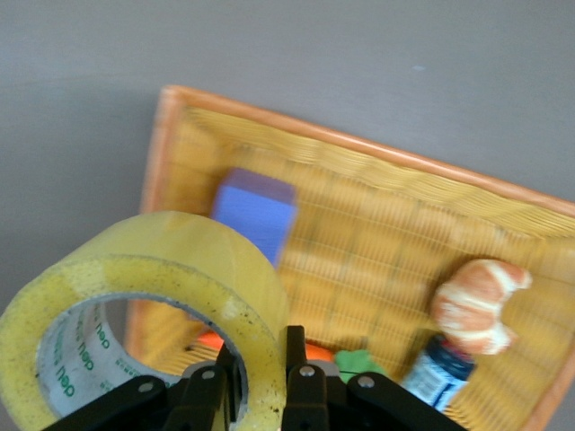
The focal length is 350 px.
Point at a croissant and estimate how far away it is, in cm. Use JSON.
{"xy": [468, 303], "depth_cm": 31.2}
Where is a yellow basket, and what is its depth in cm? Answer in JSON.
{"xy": [392, 219], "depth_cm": 33.6}
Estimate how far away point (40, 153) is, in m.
0.333
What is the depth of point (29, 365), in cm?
12.1
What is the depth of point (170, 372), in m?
0.339
